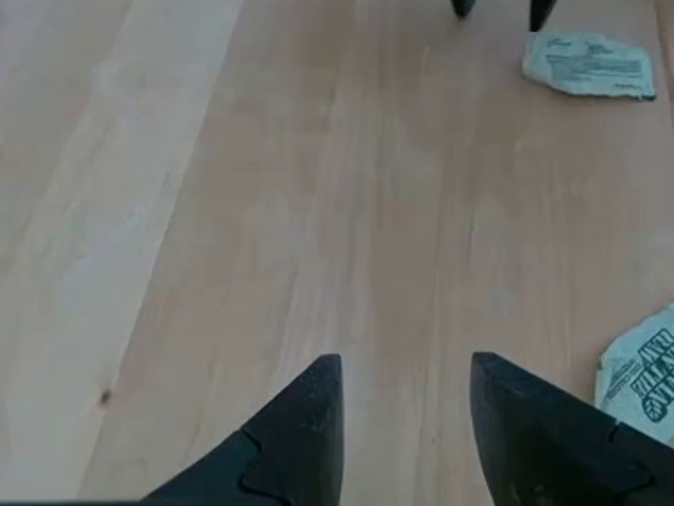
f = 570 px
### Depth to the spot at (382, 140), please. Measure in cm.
Maybe 22.0 cm.

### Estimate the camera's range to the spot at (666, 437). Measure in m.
Roughly 0.167 m from the viewpoint.

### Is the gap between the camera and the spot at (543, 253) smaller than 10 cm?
no

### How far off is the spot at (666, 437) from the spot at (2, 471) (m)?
0.193 m

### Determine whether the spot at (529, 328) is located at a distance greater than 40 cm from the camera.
no

